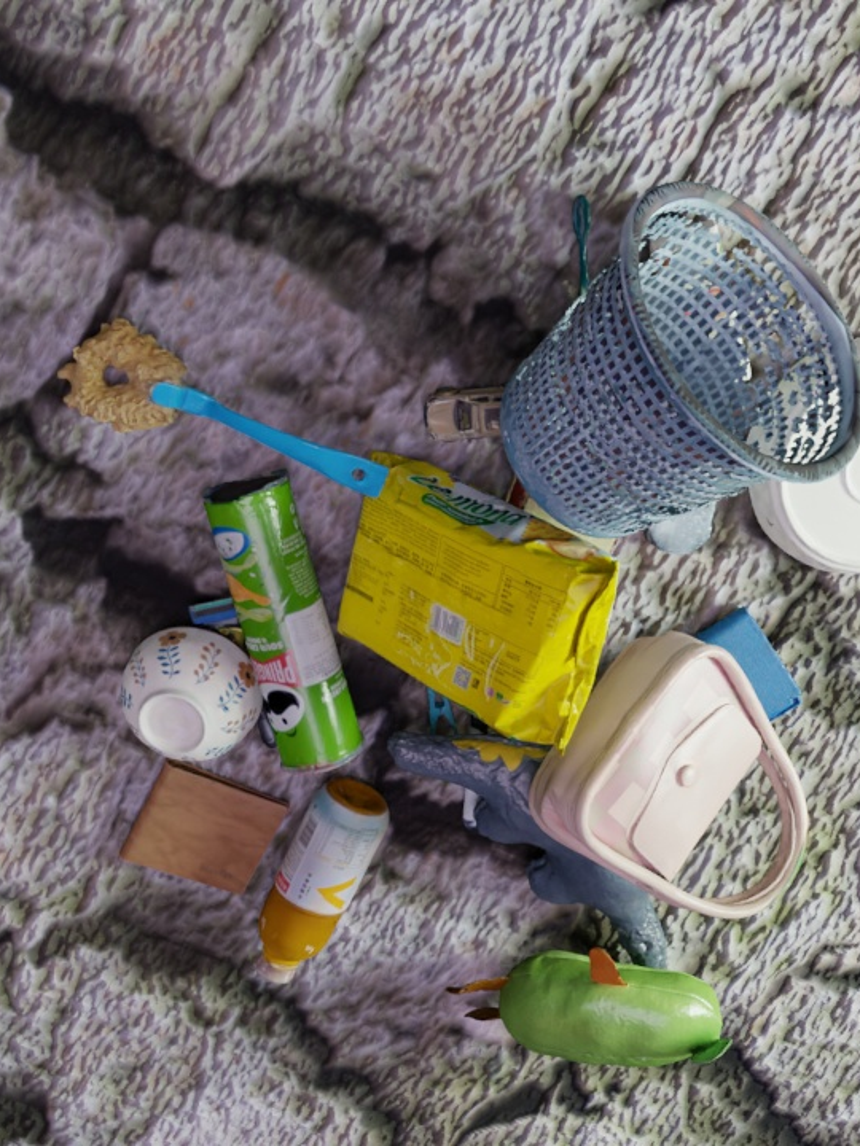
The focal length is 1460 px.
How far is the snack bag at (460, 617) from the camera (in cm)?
110.4
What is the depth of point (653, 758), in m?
1.143
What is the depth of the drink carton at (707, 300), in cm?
112.4
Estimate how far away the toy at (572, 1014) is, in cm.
128.4
